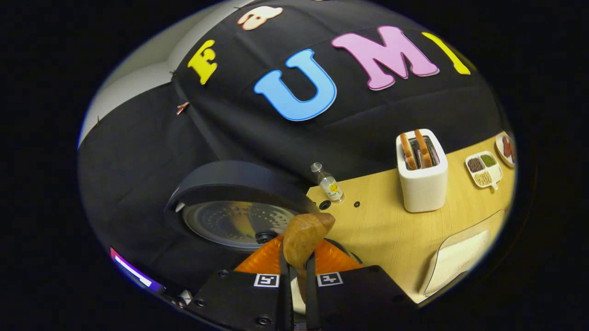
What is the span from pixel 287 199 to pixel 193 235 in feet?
0.71

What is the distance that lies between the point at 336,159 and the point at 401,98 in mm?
408

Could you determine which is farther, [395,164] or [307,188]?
[307,188]

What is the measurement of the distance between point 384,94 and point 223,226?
621 millimetres

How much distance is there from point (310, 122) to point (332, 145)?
0.482ft

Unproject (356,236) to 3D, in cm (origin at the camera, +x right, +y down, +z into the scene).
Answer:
(17.9, 22.7, 36.5)

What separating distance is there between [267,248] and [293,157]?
1.878ft

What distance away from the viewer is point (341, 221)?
455 mm

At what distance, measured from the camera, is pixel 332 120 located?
523 mm

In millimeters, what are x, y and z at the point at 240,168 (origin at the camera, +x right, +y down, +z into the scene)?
(-52, -1, 132)

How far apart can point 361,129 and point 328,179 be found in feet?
0.83

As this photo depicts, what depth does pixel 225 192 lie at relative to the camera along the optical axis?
0.12m

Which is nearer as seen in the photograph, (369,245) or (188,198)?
(188,198)

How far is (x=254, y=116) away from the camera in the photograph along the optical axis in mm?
597

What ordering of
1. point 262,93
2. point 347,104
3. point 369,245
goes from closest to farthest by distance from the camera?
point 369,245
point 347,104
point 262,93

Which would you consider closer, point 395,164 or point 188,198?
point 188,198

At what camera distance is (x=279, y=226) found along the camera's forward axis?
21.0 cm

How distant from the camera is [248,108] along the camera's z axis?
0.58 m

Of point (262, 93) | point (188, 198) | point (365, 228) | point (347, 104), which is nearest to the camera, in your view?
point (188, 198)

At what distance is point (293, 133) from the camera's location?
2.000ft

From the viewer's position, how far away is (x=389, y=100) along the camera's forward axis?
39.2cm

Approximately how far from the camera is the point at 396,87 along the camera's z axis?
34.6cm

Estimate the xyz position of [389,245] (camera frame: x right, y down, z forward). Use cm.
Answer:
(24.1, 22.3, 27.1)
